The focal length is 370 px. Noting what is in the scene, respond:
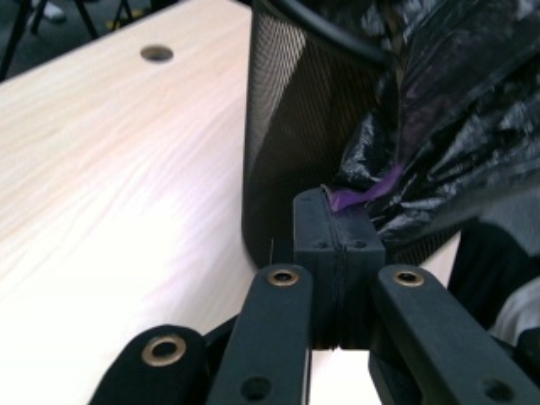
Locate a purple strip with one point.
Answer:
(367,198)

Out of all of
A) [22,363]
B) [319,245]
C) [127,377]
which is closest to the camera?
[127,377]

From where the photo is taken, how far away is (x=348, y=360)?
329mm

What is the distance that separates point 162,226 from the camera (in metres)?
0.39

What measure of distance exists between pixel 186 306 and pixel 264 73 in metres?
0.23

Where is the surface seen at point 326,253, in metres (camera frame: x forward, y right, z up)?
(0.085, 0.013, -0.012)

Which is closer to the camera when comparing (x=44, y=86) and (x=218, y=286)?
(x=218, y=286)

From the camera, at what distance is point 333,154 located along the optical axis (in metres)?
0.19

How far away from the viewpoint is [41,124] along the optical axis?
45.6cm

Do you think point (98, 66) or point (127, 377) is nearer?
point (127, 377)

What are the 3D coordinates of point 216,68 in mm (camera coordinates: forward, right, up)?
(583, -83, 212)

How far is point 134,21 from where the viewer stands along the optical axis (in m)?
1.73

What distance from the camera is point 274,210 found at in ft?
0.91

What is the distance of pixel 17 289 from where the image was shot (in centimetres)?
33.2

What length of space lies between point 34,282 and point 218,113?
299 mm

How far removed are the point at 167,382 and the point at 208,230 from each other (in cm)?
34.7

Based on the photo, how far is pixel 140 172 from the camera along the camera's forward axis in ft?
1.41

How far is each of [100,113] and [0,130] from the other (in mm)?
108
